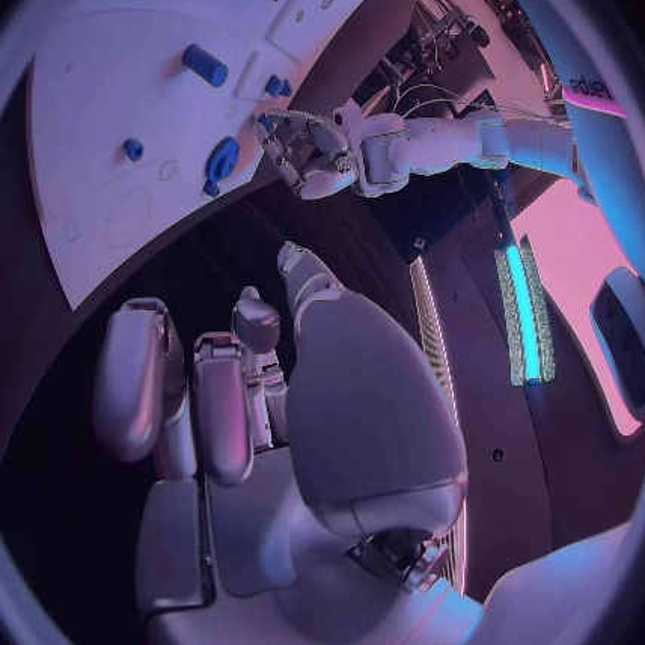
**Question:** Give me the direct distance from the surface at (255, 137) to the surface at (443, 288).
**Answer:** ~2.61 meters.

**Question:** Note to self: check how much farther the surface at (415, 262) is from the camera than the surface at (443, 288).
**Answer:** ~0.78 meters.

**Question:** Along the camera's optical axis, how much farther is the surface at (152, 225) than the surface at (145, 178)?
**Answer:** ~0.06 meters.

